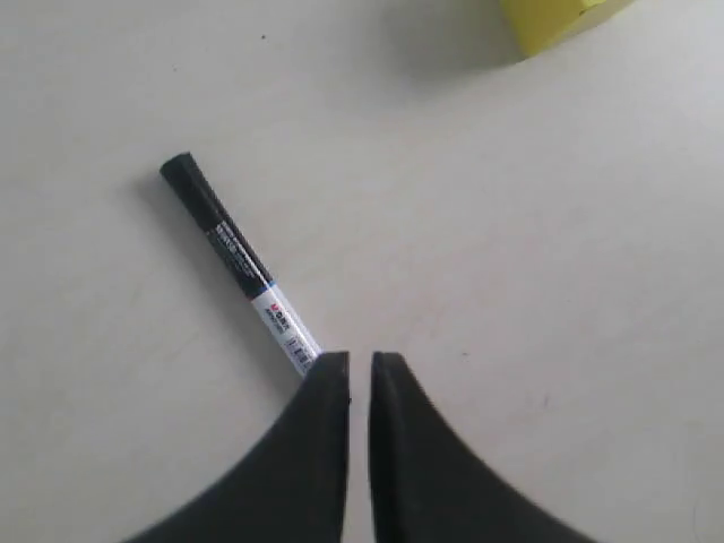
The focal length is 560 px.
I'd like the distance from the camera to the spot at pixel (292, 241). Tell me briefly. -> Roughly 0.278 meters from the viewpoint.
camera to the spot at pixel (388, 222) distance pls
Tell me briefly. -> About 0.286 meters from the camera.
From the camera, how far is the spot at pixel (597, 313)? Tell me briefly. -> I'd say 0.302 meters.
What's the z-distance of the spot at pixel (173, 103) from the camera? Tell me briefly. -> It's roughly 0.271 meters from the lens.
What's the range from the camera to the spot at pixel (465, 265)? Tell me briefly. -> I'd say 0.292 meters.
Using depth, how far is the spot at pixel (595, 225) from the spot at pixel (465, 265)? Tell me briefly. -> Somewhere around 0.076 meters.
need distance the spot at pixel (597, 313) to the spot at pixel (292, 241)
Tell me briefly. -> Close to 0.168 meters.
is the spot at pixel (132, 279) further away than 0.1 meters from cam -> yep
